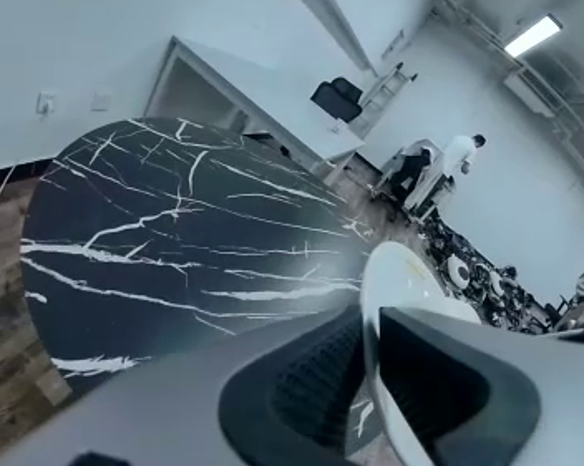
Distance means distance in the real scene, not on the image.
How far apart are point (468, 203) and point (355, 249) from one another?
14.112 feet

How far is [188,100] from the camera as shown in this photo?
4.533 ft

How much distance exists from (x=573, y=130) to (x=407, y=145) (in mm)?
3045

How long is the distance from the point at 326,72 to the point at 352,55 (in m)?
0.519

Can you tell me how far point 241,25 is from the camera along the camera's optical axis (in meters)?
1.211

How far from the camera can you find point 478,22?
210.2 centimetres

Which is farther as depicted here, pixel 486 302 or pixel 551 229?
pixel 551 229

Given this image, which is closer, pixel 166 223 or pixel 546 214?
pixel 166 223

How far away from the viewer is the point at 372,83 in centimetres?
357.9

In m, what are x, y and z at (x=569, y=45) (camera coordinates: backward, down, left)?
(-1.220, -2.214, -3.181)

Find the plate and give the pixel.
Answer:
(403, 299)

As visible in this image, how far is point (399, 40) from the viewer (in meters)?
2.781

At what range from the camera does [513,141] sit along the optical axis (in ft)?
9.820

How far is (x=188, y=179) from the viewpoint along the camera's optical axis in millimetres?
496

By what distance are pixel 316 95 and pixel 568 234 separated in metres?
5.462

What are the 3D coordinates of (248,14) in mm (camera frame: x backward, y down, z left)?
(-1162, -1225, 343)

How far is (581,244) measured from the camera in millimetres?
2952

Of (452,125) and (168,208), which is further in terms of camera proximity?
(452,125)
